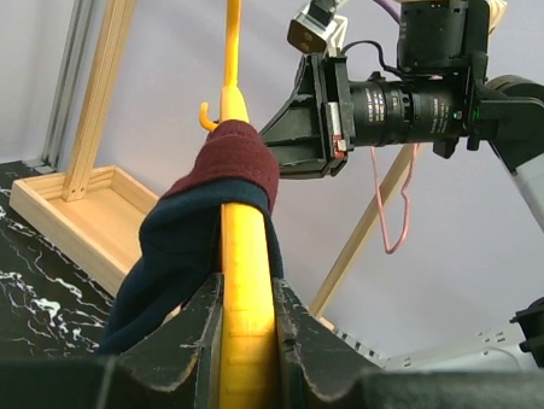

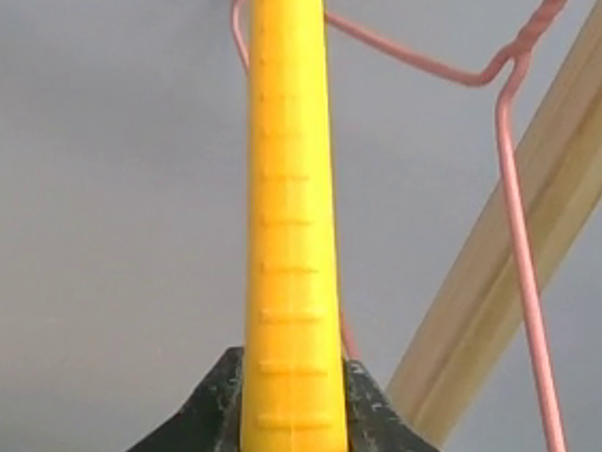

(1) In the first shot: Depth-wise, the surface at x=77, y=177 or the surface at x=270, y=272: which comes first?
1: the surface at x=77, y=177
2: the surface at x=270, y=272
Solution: 2
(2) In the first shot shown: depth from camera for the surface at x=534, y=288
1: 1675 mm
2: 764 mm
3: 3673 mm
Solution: 2
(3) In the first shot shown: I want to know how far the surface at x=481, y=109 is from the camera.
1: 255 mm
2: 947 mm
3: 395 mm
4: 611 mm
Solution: 3
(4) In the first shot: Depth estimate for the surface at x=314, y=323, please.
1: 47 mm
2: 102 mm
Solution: 2
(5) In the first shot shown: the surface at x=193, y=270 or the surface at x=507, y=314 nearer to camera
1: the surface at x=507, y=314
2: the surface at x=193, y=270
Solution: 2
